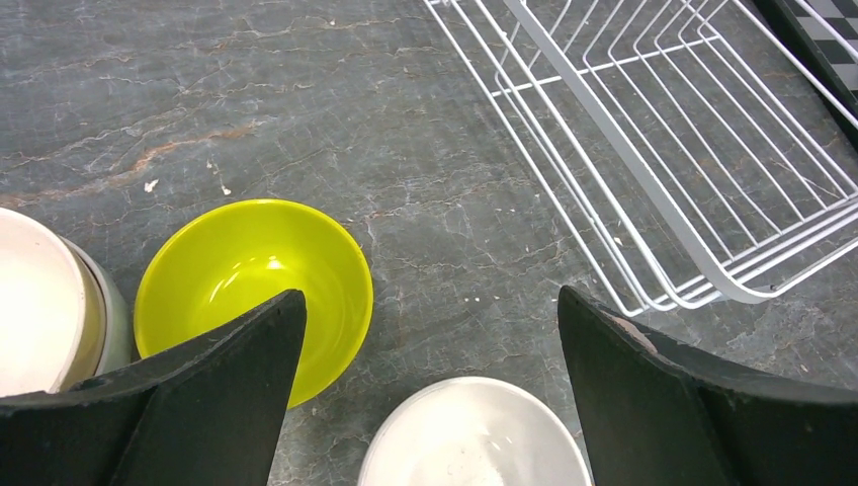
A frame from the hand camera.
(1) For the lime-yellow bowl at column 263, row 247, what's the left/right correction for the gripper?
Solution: 10.0 centimetres to the left.
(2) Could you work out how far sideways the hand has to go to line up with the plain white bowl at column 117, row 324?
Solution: 14.1 centimetres to the left.
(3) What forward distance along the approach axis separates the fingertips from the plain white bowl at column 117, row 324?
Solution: 1.6 centimetres.
